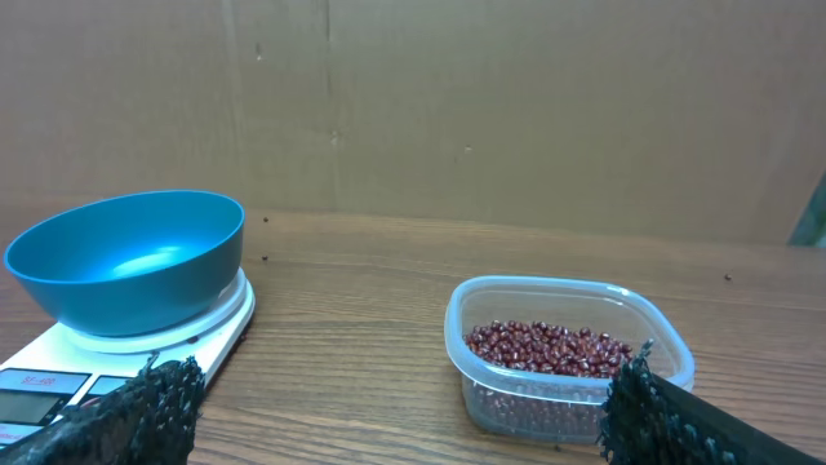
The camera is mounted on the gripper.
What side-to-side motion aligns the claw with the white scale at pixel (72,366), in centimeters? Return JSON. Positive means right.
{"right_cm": -25.2}
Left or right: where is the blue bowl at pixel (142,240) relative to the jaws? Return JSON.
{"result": "left"}
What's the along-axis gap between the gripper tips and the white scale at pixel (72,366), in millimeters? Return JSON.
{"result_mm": 166}
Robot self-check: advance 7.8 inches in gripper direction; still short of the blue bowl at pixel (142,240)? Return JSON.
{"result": true}
